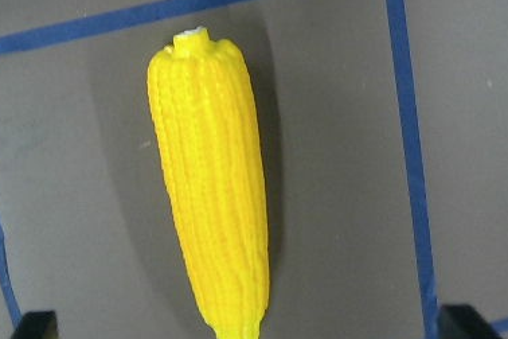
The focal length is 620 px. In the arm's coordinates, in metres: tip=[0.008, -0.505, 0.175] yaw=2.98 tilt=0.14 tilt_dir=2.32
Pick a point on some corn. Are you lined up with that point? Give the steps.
Corn: at (208, 201)
Spot straight below the gripper: (193, 165)
Error right in the image: about 0.007 m
Error up in the image: about -0.019 m
Image right, in the arm's axes = (cos(yaw), sin(yaw)) = (cos(2.98), sin(2.98)) = (-0.987, 0.161)
Image up, in the arm's axes = (-sin(yaw), cos(yaw)) = (-0.161, -0.987)
Move = error right * image right + error up * image up = 0.007 * (-0.987, 0.161) + (-0.019) * (-0.161, -0.987) = (-0.004, 0.020) m
Target = tip + move = (0.008, -0.505) + (-0.004, 0.020) = (0.004, -0.485) m
Length of the move = sqrt((-0.004)^2 + 0.020^2) = 0.02040 m
Lined up (within 0.02 m)? 0.02040 >= 0.02, so no
